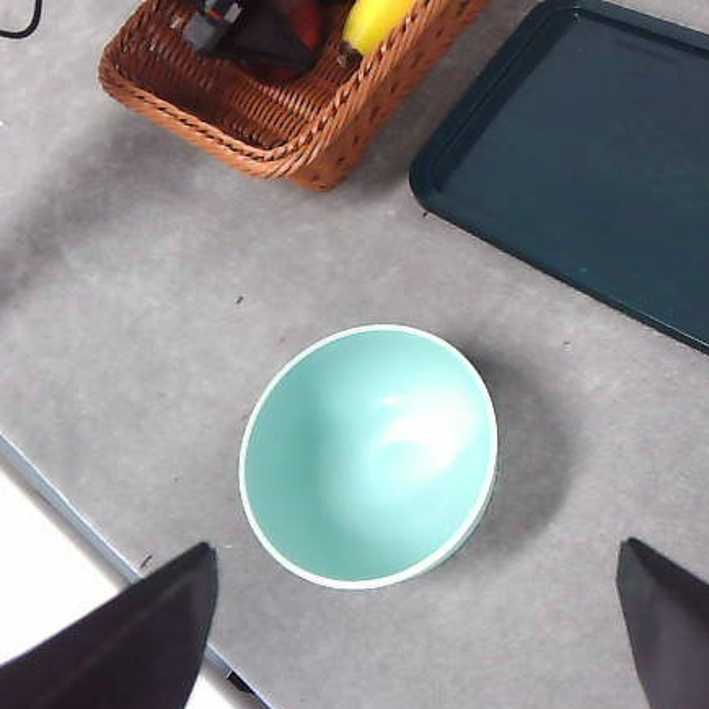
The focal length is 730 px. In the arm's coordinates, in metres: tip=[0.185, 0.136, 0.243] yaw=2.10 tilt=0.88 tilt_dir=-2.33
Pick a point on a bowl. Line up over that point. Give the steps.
Bowl: at (369, 455)
Going straight down, the gripper lands at: (583, 680)
Error right in the picture ≈ -0.097 m
Error up in the picture ≈ 0.108 m
Picture right, in the arm's axes = (cos(yaw), sin(yaw)) = (cos(2.10), sin(2.10)) = (-0.505, 0.863)
Picture up, in the arm's axes = (-sin(yaw), cos(yaw)) = (-0.863, -0.505)
Move = error right × picture right + error up × picture up = -0.097 × (-0.505, 0.863) + 0.108 × (-0.863, -0.505) = (-0.044, -0.138) m
Target = tip + move = (0.185, 0.136) + (-0.044, -0.138) = (0.141, -0.002) m
Length of the move = √((-0.044)² + (-0.138)²) = 0.145 m
Already lined up (within 0.02 m)? 0.145 ≥ 0.02, so no
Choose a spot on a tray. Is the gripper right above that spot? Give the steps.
Tray: at (682, 186)
Going straight down, the gripper lands at: (583, 680)
Error right in the picture ≈ 0.074 m
Error up in the picture ≈ 0.236 m
Picture right, in the arm's axes = (cos(yaw), sin(yaw)) = (cos(2.10), sin(2.10)) = (-0.505, 0.863)
Picture up, in the arm's axes = (-sin(yaw), cos(yaw)) = (-0.863, -0.505)
Move = error right × picture right + error up × picture up = 0.074 × (-0.505, 0.863) + 0.236 × (-0.863, -0.505) = (-0.241, -0.055) m
Target = tip + move = (0.185, 0.136) + (-0.241, -0.055) = (-0.056, 0.081) m
Length of the move = √((-0.241)² + (-0.055)²) = 0.247 m
Lined up (within 0.02 m)? 0.247 ≥ 0.02, so no
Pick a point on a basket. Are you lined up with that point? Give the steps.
Basket: at (282, 83)
Going straight down, the gripper lands at: (583, 680)
Error right in the picture ≈ -0.157 m
Error up in the picture ≈ 0.366 m
Picture right, in the arm's axes = (cos(yaw), sin(yaw)) = (cos(2.10), sin(2.10)) = (-0.505, 0.863)
Picture up, in the arm's axes = (-sin(yaw), cos(yaw)) = (-0.863, -0.505)
Move = error right × picture right + error up × picture up = -0.157 × (-0.505, 0.863) + 0.366 × (-0.863, -0.505) = (-0.237, -0.320) m
Target = tip + move = (0.185, 0.136) + (-0.237, -0.320) = (-0.052, -0.184) m
Length of the move = √((-0.237)² + (-0.320)²) = 0.398 m
Lined up (within 0.02 m)? 0.398 ≥ 0.02, so no
